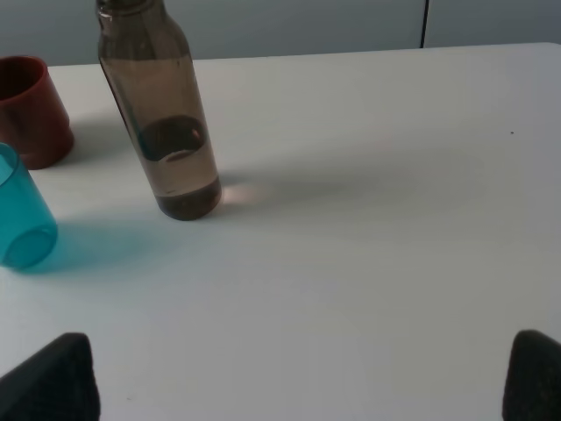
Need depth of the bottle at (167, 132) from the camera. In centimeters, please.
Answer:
40.4cm.
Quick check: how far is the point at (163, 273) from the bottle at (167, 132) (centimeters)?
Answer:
12.0cm.
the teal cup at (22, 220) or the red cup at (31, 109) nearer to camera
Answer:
The teal cup.
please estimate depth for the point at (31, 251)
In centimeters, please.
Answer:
45.4cm.
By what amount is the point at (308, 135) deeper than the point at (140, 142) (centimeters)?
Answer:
13.6cm.
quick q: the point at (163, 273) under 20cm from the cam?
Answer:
No.
